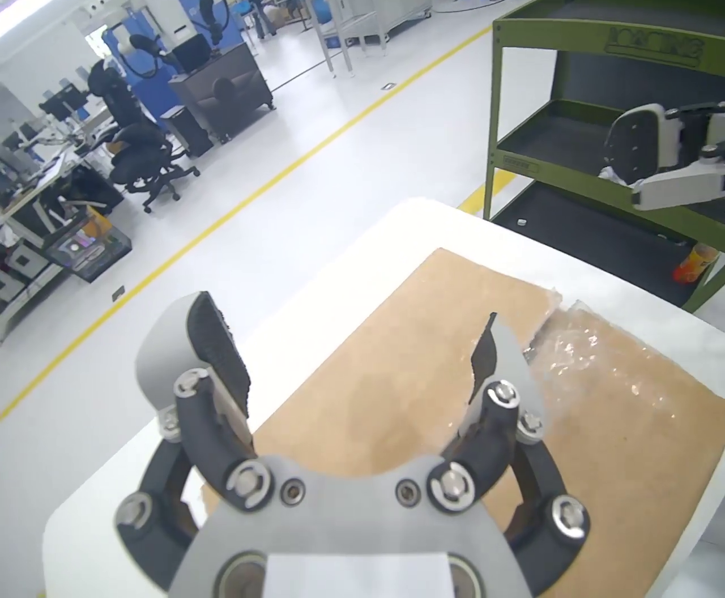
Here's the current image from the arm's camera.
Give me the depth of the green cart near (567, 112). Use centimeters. It's roughly 82.8 cm from the lens.
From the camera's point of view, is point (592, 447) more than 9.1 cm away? Yes.
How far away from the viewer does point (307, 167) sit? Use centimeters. Somewhere near 204.0 cm.
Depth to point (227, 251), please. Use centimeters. It's roughly 177.7 cm from the lens.
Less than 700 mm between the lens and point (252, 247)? No.
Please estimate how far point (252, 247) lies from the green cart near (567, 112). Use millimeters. roughly 1630 mm
